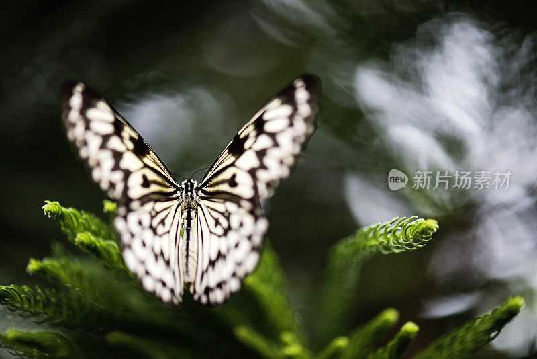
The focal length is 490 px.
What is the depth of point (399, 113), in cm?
31.8
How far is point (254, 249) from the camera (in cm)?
18.5
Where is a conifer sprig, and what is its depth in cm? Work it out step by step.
Location: (358, 257)
Edges: (319, 336), (413, 216)
Size in the image = √((413 − 319)² + (336 − 216)²) = 152 px
Actual size ≈ 6.3 cm
Depth = focal length × actual size ÷ size in the image = 490 × 6.3 ÷ 152 = 20.3 cm
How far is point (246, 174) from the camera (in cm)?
20.1
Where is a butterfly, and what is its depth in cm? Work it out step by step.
Location: (190, 208)
Edges: (110, 196), (287, 174)
Size in the image = √((287 − 110)² + (196 − 174)²) = 178 px
Actual size ≈ 7.4 cm
Depth = focal length × actual size ÷ size in the image = 490 × 7.4 ÷ 178 = 20.4 cm
